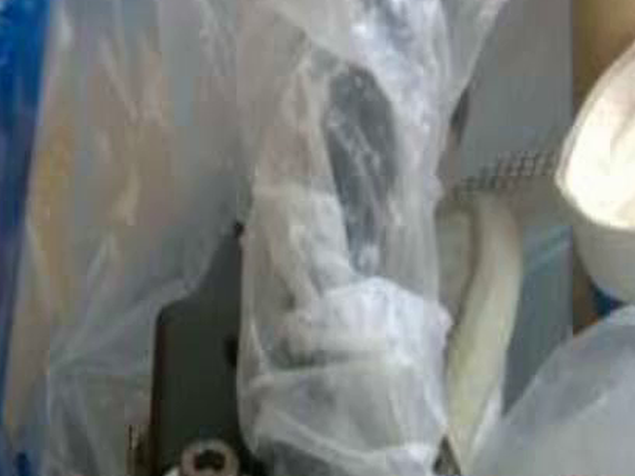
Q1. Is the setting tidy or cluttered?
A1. Cluttered, with items packed closely together

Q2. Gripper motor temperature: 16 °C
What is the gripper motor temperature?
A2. The gripper motor temperature is 16 °C.

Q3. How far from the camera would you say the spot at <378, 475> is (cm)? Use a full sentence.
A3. The spot at <378, 475> appears at a camera distance of 9.3 cm.

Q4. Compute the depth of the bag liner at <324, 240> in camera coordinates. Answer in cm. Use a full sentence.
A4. The estimated depth of the bag liner at <324, 240> from the camera is 9.3 cm.

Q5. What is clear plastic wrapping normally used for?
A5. Covering and protecting items

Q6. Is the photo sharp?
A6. No, it looks blurry and low in detail.

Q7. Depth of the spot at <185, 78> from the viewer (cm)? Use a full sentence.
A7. Relative to the camera, the spot at <185, 78> sits at a depth of 13.1 cm.

